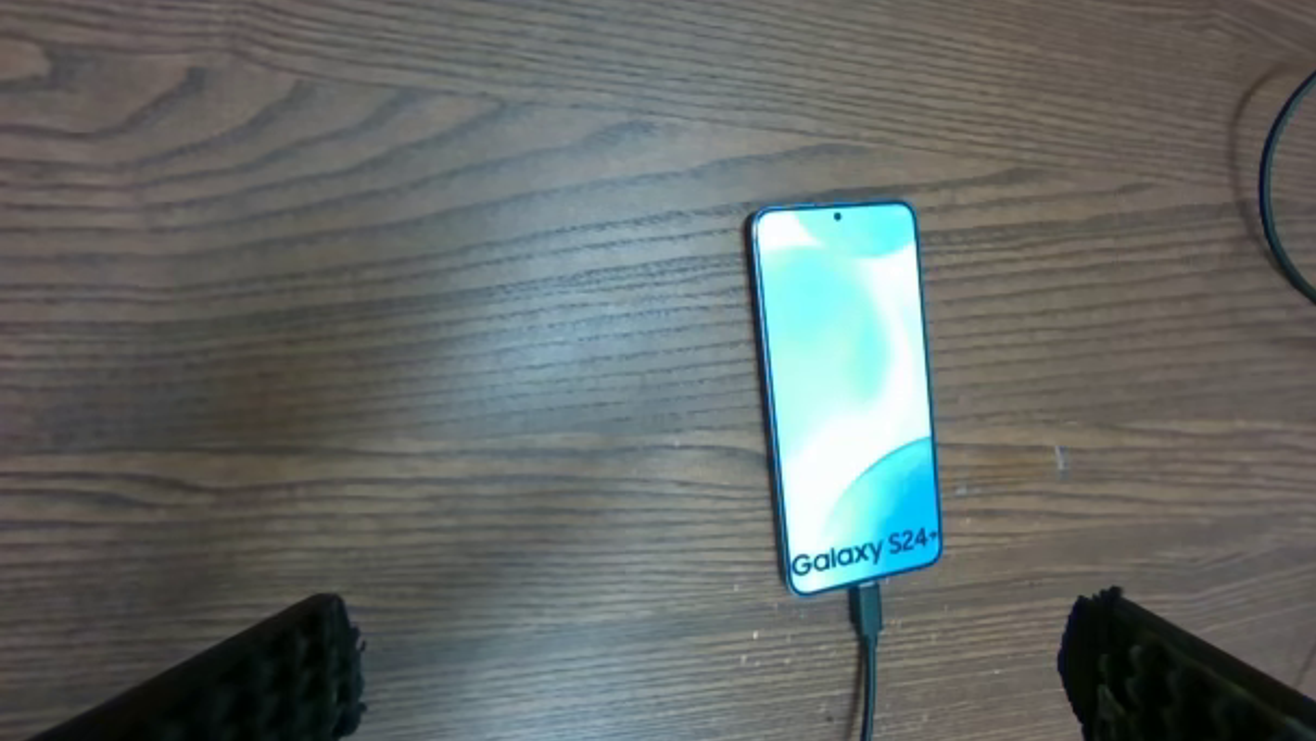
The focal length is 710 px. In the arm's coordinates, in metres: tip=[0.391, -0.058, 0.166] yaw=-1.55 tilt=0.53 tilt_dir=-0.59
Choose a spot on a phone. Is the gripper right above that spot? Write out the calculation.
Phone: pixel (837, 272)
Where the gripper would land: (540, 463)
Offset right in the image ≈ 0.115 m
Offset up in the image ≈ 0.075 m
Image right, in the arm's axes = (cos(yaw), sin(yaw)) = (cos(-1.55), sin(-1.55)) = (0.021, -1.000)
Image up, in the arm's axes = (-sin(yaw), cos(yaw)) = (1.000, 0.021)
Move = offset right × image right + offset up × image up = 0.115 × (0.021, -1.000) + 0.075 × (1.000, 0.021) = (0.077, -0.113) m
Goal = tip + move = (0.391, -0.058) + (0.077, -0.113) = (0.468, -0.171) m
Length of the move = √(0.077² + (-0.113)²) = 0.137 m
Lined up (within 0.02 m)? 0.137 ≥ 0.02, so no
